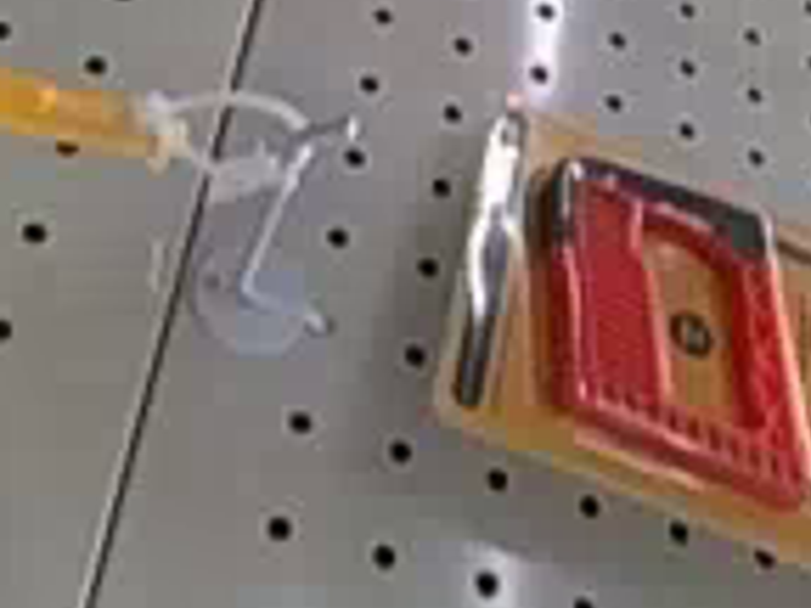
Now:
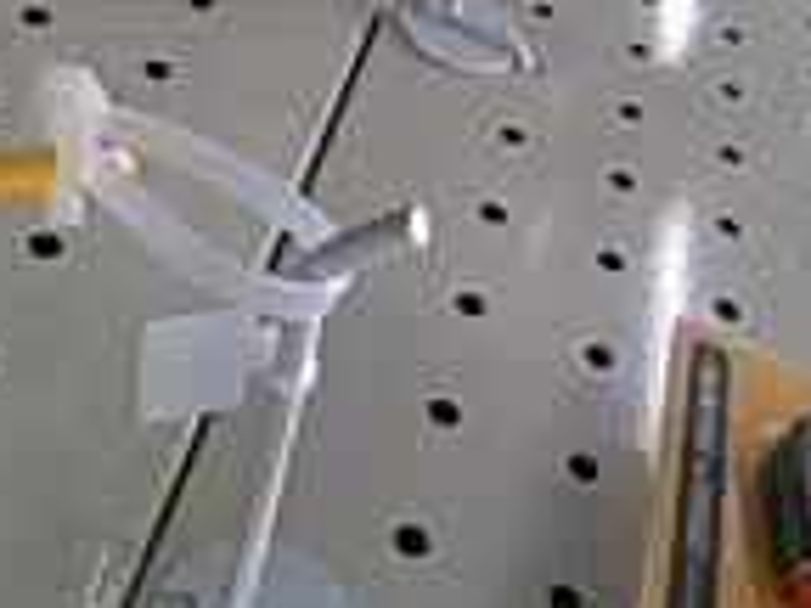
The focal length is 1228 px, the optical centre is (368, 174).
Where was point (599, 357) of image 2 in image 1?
[453, 114]
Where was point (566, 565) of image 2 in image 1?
[429, 246]
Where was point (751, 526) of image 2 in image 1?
[530, 224]
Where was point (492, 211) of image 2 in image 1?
[382, 14]
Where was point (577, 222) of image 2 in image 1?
[440, 18]
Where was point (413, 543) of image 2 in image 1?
[339, 238]
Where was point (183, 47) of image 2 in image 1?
out of view
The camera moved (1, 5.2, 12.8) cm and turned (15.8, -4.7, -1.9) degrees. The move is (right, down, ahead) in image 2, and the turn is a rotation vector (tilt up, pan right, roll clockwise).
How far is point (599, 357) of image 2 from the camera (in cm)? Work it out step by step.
In image 1: (453, 114)
Lens distortion: small
Corrected for the turn = (453, 114) rotated by (-15.8, 4.7, 1.9) degrees = (555, 463)
Disparity in y = 463 - 357 = 106 px
Pixels from centre = 463 - 174 = 289 px
Depth = (focal length * move down - pixels from centre * move ahead) / disparity = (1228 * 5.2 - 289 * 12.8) / 106 = (6385.6 - 3699.2) / 106 = 2686.4 / 106 = 25.3 cm
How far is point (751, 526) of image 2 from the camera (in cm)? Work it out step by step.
In image 1: (530, 224)
Lens distortion: small
Corrected for the turn = (530, 224) rotated by (-15.8, 4.7, 1.9) degrees = (638, 587)
Disparity in x = 638 - 751 = -113 px
Pixels from centre = 638 - 368 = 270 px
Depth = (focal length * move right - pixels from centre * move ahead) / disparity = (1228 * 1 - 270 * 12.8) / (-113) = (1228 - 3456) / (-113) = -2228 / (-113) = 19.7 cm
